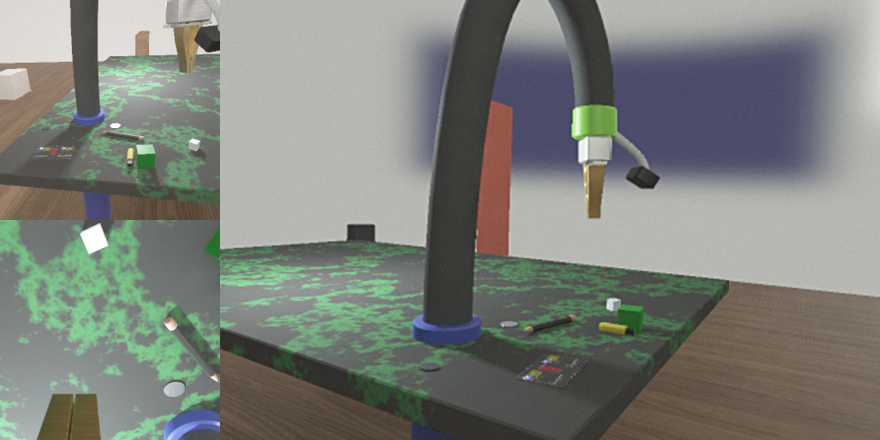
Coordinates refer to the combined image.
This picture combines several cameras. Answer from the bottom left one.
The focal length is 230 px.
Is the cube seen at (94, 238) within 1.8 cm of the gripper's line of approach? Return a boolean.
False
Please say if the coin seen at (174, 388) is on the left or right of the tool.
Right
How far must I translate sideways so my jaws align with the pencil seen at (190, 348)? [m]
0.107 m to the right
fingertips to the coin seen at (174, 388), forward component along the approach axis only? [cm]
Around 14.9 cm
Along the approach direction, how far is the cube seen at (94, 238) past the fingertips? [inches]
Around 5.5 in
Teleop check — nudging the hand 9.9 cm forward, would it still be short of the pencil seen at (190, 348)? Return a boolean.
True
